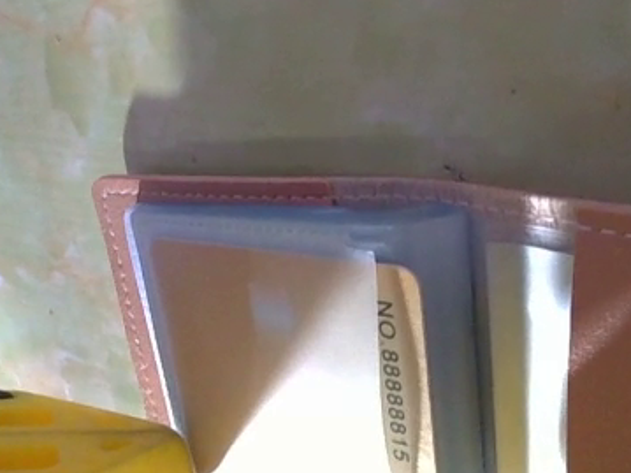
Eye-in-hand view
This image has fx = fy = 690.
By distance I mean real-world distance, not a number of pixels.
Going straight from pixel column 452, row 403 to pixel column 53, row 412 covers 0.080 m.
For pixel column 452, row 403 versus pixel column 53, row 412, the deeper object is pixel column 53, row 412.
Going straight from pixel column 616, row 55 to pixel column 43, row 143 covers 0.126 m.
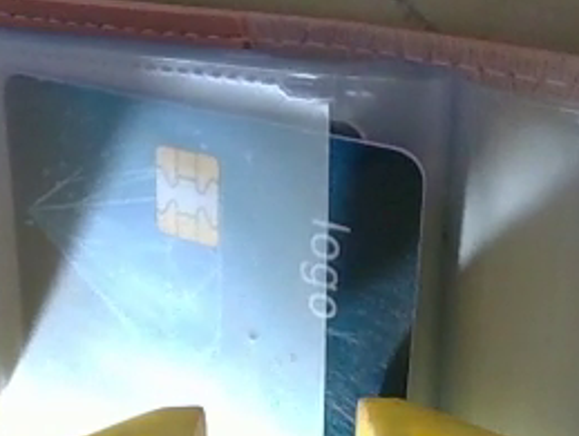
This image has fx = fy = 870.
Going straight from pixel column 200, row 83 to pixel column 52, row 325 covers 0.047 m.
For pixel column 52, row 325 versus pixel column 200, row 83, the deeper object is pixel column 52, row 325.
Going straight from pixel column 488, row 130 to pixel column 421, row 358 covers 0.026 m.
